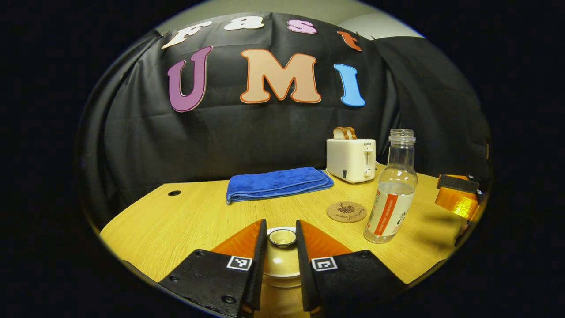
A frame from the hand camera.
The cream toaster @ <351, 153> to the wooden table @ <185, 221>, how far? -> I get 19.4 in.
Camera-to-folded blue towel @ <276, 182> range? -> 17.8 in or so.
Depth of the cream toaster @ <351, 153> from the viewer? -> I'd estimate 15.8 in.
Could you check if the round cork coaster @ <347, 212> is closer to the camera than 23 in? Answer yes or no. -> Yes
